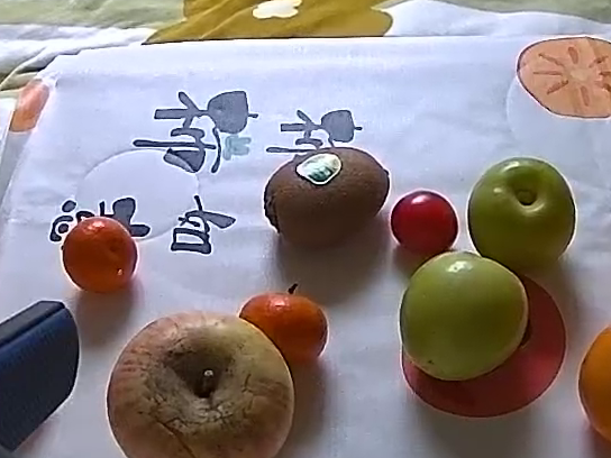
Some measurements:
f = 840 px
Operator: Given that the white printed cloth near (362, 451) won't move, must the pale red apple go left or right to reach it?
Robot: Right
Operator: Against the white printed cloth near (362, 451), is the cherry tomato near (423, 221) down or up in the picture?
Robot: Up
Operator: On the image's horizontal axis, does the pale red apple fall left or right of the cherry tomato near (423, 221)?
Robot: Left
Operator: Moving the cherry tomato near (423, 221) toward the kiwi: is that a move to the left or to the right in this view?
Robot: Left
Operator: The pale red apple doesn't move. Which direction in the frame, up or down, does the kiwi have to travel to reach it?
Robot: Down
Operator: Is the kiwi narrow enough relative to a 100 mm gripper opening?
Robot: Yep
